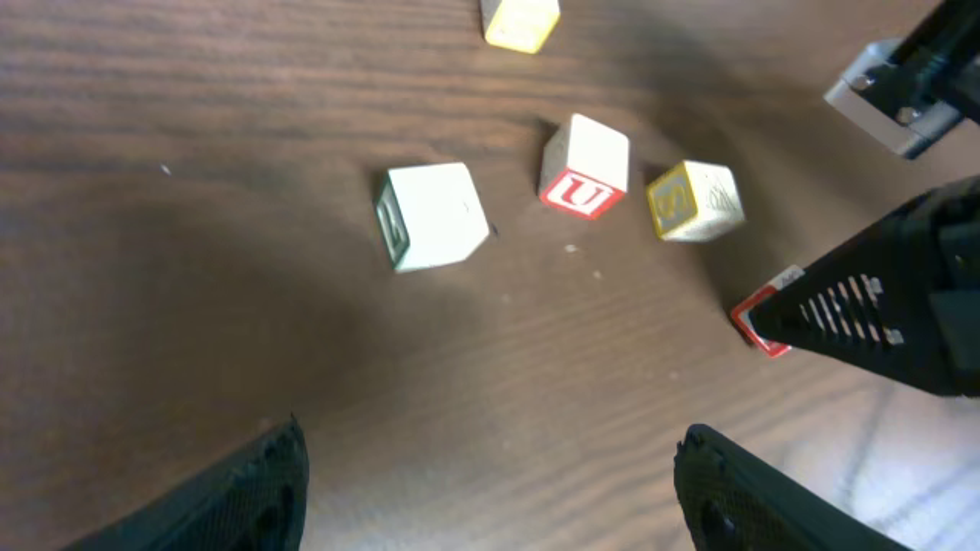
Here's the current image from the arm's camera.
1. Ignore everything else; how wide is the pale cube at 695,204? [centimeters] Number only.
4
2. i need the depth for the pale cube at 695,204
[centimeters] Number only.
23
